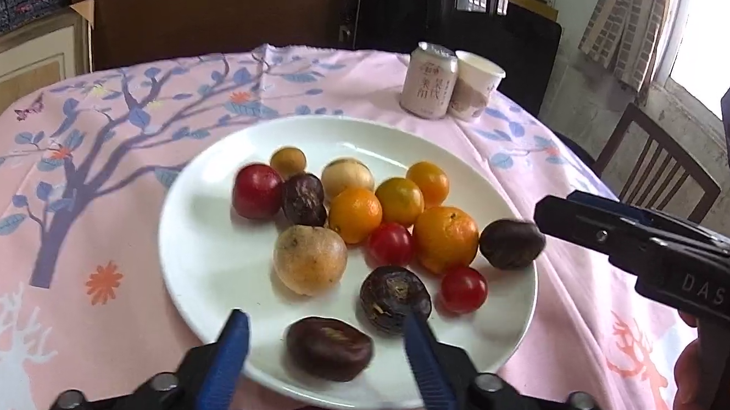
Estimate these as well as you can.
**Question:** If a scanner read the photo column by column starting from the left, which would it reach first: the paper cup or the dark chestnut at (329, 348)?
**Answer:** the dark chestnut

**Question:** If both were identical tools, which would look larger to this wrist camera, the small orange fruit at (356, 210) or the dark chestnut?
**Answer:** the dark chestnut

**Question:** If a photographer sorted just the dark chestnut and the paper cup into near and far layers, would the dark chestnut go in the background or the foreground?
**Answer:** the foreground

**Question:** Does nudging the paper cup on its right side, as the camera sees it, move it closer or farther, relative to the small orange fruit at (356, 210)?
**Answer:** closer

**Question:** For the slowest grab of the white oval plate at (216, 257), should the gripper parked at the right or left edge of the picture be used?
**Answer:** right

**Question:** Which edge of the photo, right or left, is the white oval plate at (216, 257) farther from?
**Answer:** right

